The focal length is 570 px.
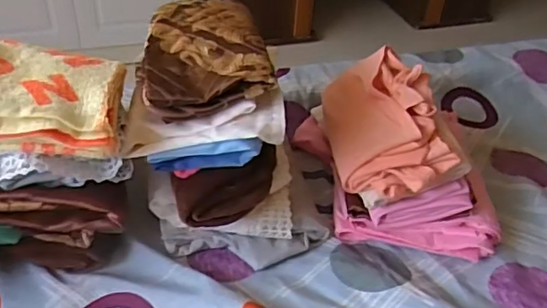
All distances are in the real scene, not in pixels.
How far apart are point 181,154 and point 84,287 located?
196 millimetres

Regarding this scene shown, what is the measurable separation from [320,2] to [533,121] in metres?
1.370

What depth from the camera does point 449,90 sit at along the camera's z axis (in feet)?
3.157

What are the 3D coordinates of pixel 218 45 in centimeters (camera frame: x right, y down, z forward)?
(-6.1, -12.0, 62.9)

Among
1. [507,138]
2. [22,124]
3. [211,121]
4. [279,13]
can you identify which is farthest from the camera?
[279,13]

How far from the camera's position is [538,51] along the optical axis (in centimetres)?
103.9

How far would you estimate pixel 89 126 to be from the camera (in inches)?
21.65

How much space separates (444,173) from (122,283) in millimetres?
395

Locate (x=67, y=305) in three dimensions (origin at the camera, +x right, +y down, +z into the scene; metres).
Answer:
(-0.227, 0.168, 0.633)

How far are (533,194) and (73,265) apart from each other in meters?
0.612

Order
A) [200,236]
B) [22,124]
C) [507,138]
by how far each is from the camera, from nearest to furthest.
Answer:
[22,124] < [200,236] < [507,138]

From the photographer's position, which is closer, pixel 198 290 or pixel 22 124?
pixel 22 124

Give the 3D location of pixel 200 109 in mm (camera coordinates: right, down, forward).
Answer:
(-75, -46, 590)

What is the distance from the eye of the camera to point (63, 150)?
56.0 centimetres

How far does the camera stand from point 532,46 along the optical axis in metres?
1.061

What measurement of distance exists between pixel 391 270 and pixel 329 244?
8.2cm

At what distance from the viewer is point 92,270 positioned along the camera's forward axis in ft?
2.172

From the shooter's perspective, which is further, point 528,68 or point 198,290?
point 528,68

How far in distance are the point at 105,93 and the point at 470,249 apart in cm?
46.5

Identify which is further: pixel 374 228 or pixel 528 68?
pixel 528 68

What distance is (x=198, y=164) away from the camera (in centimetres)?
62.4

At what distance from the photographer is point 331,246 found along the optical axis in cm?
70.8

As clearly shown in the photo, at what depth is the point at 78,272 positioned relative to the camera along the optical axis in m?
0.659
